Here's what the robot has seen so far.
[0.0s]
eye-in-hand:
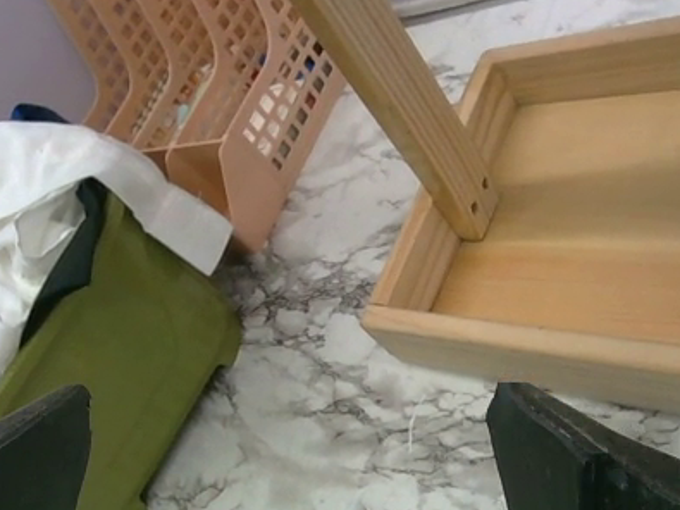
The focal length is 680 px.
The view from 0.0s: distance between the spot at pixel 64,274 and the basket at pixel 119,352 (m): 0.085
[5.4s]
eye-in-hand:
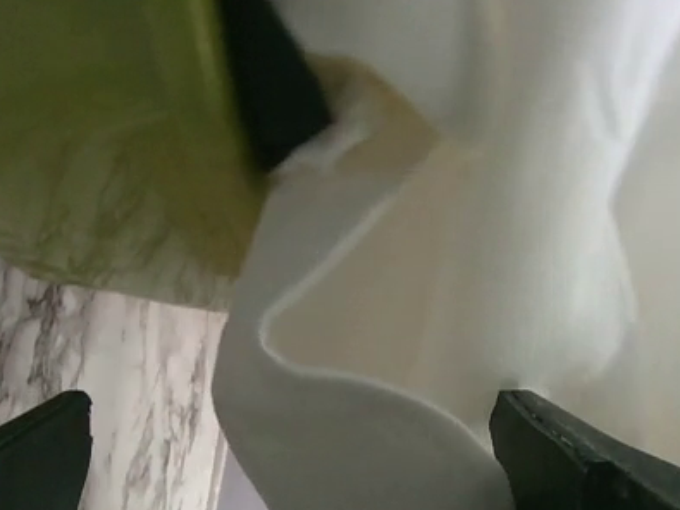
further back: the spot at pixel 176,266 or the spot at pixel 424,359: spot at pixel 176,266
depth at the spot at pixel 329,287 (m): 0.134
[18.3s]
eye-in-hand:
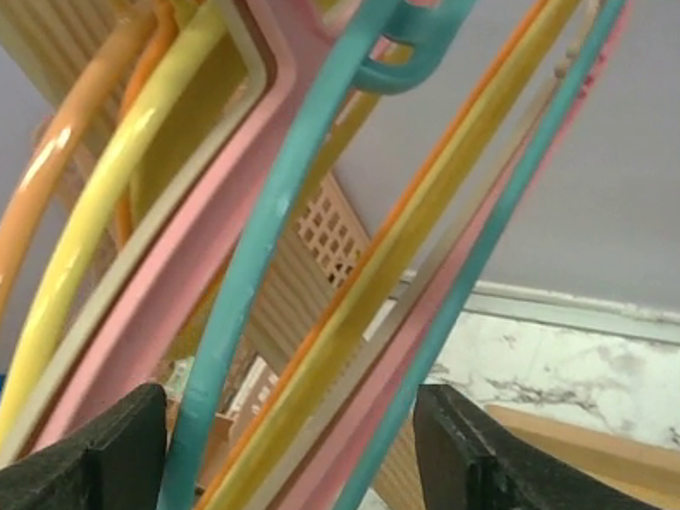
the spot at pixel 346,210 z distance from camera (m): 0.728
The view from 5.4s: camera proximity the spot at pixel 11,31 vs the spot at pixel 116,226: spot at pixel 11,31
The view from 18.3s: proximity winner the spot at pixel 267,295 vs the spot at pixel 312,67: spot at pixel 312,67
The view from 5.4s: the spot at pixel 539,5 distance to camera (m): 0.111
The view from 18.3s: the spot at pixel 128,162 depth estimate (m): 0.162
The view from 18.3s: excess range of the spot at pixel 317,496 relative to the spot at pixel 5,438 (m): 0.047
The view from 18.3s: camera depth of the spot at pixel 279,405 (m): 0.192
